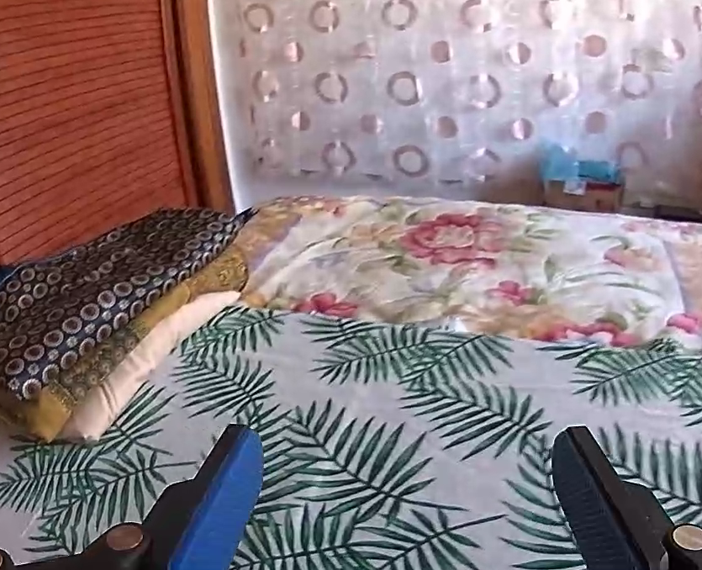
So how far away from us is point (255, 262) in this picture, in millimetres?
Roughly 1227 millimetres
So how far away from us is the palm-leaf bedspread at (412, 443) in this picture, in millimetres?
Roughly 357 millimetres
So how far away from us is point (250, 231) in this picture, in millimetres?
Roughly 1358 millimetres
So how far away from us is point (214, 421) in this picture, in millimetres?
Roughly 403 millimetres
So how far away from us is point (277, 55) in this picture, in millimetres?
Roughly 2078 millimetres
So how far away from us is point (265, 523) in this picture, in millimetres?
Roughly 309 millimetres
